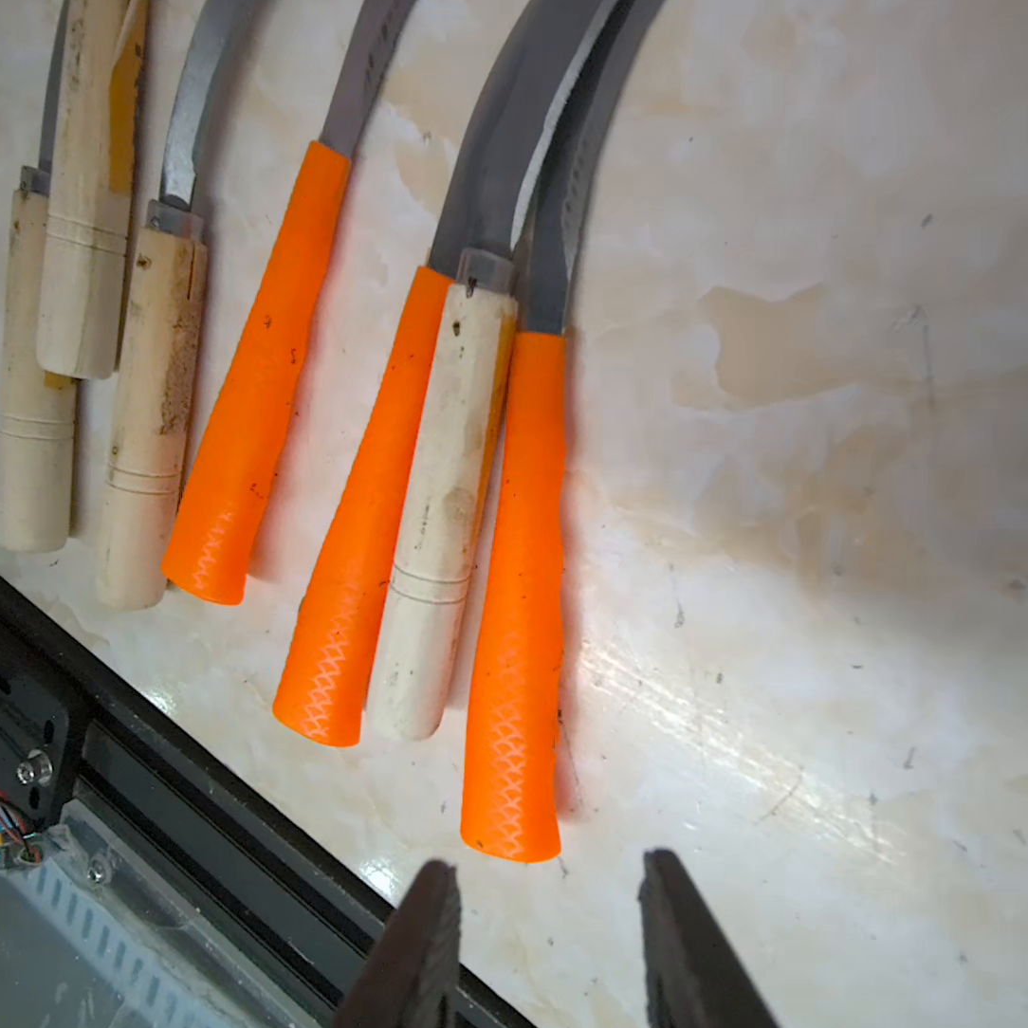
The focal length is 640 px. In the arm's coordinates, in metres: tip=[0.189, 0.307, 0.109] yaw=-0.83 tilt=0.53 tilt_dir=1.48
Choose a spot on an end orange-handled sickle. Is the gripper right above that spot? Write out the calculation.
End orange-handled sickle: at (506, 823)
Where the gripper would land: (680, 695)
Gap right in the picture ≈ -0.049 m
Gap up in the picture ≈ -0.038 m
Picture right, in the arm's axes = (cos(yaw), sin(yaw)) = (cos(-0.83), sin(-0.83)) = (0.675, -0.738)
Picture up, in the arm's axes = (-sin(yaw), cos(yaw)) = (0.738, 0.675)
Move = gap right × picture right + gap up × picture up = -0.049 × (0.675, -0.738) + (-0.038) × (0.738, 0.675) = (-0.061, 0.011) m
Goal = tip + move = (0.189, 0.307) + (-0.061, 0.011) = (0.128, 0.318) m
Length of the move = √((-0.061)² + 0.011²) = 0.062 m
Lined up (within 0.02 m)? 0.062 ≥ 0.02, so no
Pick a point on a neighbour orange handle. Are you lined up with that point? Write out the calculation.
Neighbour orange handle: at (247, 428)
Where the gripper would land: (680, 695)
Gap right in the picture ≈ -0.144 m
Gap up in the picture ≈ 0.074 m
Picture right, in the arm's axes = (cos(yaw), sin(yaw)) = (cos(-0.83), sin(-0.83)) = (0.675, -0.738)
Picture up, in the arm's axes = (-sin(yaw), cos(yaw)) = (0.738, 0.675)
Move = gap right × picture right + gap up × picture up = -0.144 × (0.675, -0.738) + 0.074 × (0.738, 0.675) = (-0.043, 0.156) m
Goal = tip + move = (0.189, 0.307) + (-0.043, 0.156) = (0.146, 0.463) m
Length of the move = √((-0.043)² + 0.156²) = 0.162 m
Lined up (within 0.02 m)? 0.162 ≥ 0.02, so no
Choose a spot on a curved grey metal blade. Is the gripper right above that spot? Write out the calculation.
Curved grey metal blade: at (550, 41)
Where the gripper would land: (680, 695)
Gap right in the picture ≈ -0.038 m
Gap up in the picture ≈ 0.170 m
Picture right, in the arm's axes = (cos(yaw), sin(yaw)) = (cos(-0.83), sin(-0.83)) = (0.675, -0.738)
Picture up, in the arm's axes = (-sin(yaw), cos(yaw)) = (0.738, 0.675)
Move = gap right × picture right + gap up × picture up = -0.038 × (0.675, -0.738) + 0.170 × (0.738, 0.675) = (0.100, 0.143) m
Goal = tip + move = (0.189, 0.307) + (0.100, 0.143) = (0.289, 0.450) m
Length of the move = √(0.100² + 0.143²) = 0.174 m
Lined up (within 0.02 m)? 0.174 ≥ 0.02, so no
